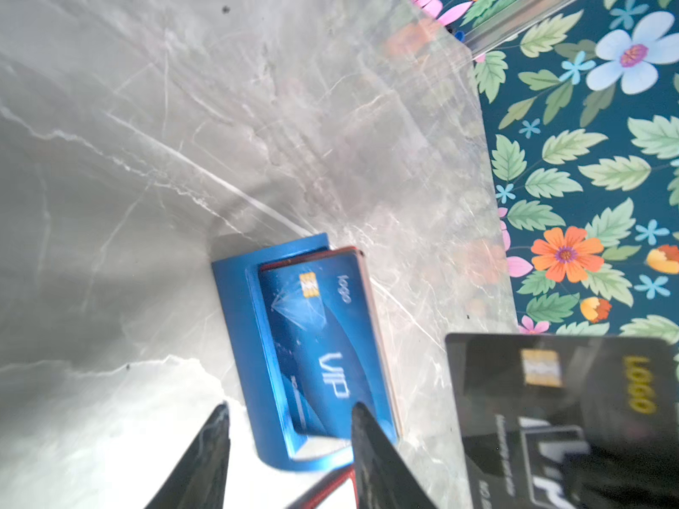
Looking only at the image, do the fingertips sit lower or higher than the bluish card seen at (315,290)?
lower

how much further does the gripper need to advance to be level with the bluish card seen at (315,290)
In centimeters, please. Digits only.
4.6

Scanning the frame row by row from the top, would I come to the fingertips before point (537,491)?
yes

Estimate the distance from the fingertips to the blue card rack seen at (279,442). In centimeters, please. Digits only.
5.8

